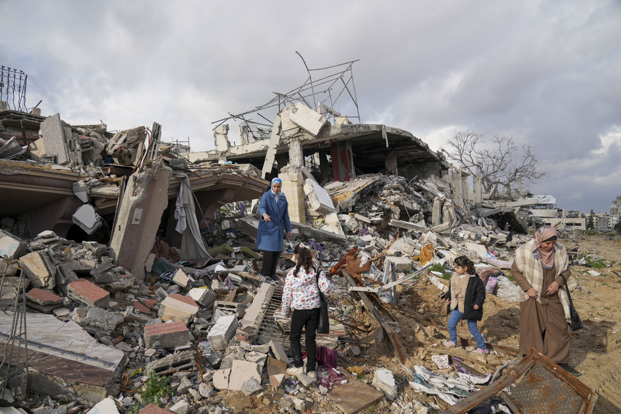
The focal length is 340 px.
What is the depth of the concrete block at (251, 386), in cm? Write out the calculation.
Edges: (243, 392), (259, 382)
True size ≈ 16.1 cm
Size in the image = √((259 − 243)² + (392 − 382)²) = 19 px
Depth = focal length × true size / size in the image = 340 × 16.1 / 19 = 288.1 cm
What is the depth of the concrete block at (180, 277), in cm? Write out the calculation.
Edges: (174, 275), (187, 283)
True size ≈ 23.8 cm
Size in the image = √((187 − 174)² + (283 − 275)²) = 15 px
Depth = focal length × true size / size in the image = 340 × 23.8 / 15 = 539.5 cm
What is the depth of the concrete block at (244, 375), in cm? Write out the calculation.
Edges: (229, 377), (261, 377)
True size ≈ 29.0 cm
Size in the image = 261 − 229 = 32 px
Depth = focal length × true size / size in the image = 340 × 29.0 / 32 = 308.1 cm
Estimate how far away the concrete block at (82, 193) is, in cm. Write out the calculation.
Edges: (77, 181), (87, 203)
True size ≈ 35.5 cm
Size in the image = √((87 − 77)² + (203 − 181)²) = 24 px
Depth = focal length × true size / size in the image = 340 × 35.5 / 24 = 502.9 cm
